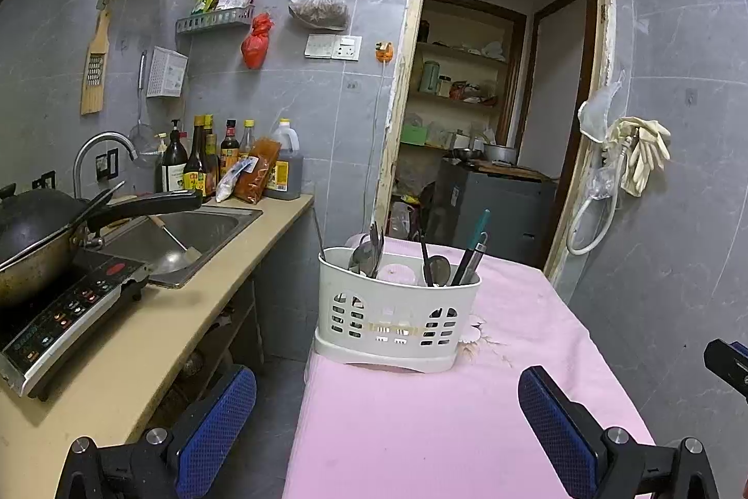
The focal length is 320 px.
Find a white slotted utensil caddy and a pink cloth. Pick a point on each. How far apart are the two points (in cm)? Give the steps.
White slotted utensil caddy: pixel (376, 322), depth ~ 35.1 cm
Pink cloth: pixel (419, 480), depth ~ 25.5 cm
Offset across the image ~ 14.7 cm
Depth offset = 35.1 - 25.5 = 9.6 cm
Straight-line distance = sqrt(offset across the image**2 + depth offset**2) = sqrt(14.7**2 + 9.6**2) = 17.6 cm
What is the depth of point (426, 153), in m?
2.09
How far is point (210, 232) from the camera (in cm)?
76.6
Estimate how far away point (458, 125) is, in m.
2.08
